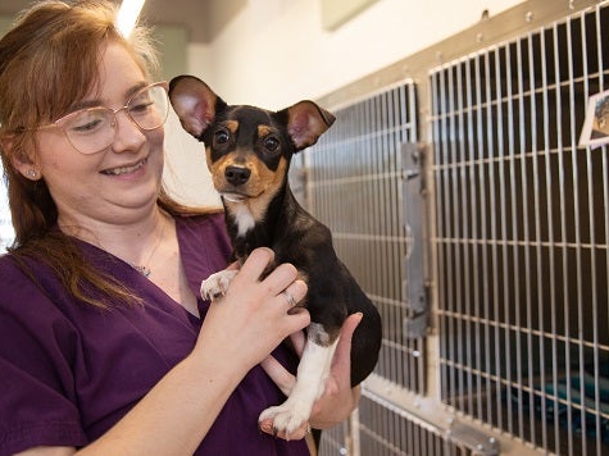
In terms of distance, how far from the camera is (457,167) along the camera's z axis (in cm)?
172

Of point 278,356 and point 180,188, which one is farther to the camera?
point 180,188

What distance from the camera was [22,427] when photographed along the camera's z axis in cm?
89

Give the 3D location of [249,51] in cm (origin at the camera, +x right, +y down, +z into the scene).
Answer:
(-30, -98, 390)

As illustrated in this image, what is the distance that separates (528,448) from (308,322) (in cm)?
74

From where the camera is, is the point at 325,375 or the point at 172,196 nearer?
the point at 325,375

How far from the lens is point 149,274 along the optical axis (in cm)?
115

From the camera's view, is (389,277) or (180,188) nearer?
(180,188)

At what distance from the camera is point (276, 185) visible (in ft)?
3.43

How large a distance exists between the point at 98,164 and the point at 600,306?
91cm

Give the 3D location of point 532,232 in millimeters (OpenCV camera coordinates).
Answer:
(481, 10, 1451)

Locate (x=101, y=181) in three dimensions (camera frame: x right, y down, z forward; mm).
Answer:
(-305, -71, 1072)

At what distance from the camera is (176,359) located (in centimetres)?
103

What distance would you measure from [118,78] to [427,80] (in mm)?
993

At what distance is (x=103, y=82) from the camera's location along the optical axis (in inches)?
41.4

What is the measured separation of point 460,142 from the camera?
1.69 metres

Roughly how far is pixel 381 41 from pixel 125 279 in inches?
57.3

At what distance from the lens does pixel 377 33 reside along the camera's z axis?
7.54ft

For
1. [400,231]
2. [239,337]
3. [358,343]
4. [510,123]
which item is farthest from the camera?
[400,231]

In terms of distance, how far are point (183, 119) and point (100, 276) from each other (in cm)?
27

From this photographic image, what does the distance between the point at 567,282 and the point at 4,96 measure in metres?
1.05

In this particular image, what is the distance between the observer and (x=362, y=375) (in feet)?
4.17

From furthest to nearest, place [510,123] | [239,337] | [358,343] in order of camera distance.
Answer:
[510,123]
[358,343]
[239,337]
